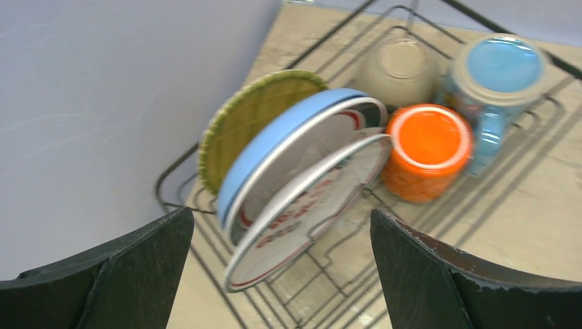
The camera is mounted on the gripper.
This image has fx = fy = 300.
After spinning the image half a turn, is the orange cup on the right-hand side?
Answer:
No.
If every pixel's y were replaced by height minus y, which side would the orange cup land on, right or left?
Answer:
Right.
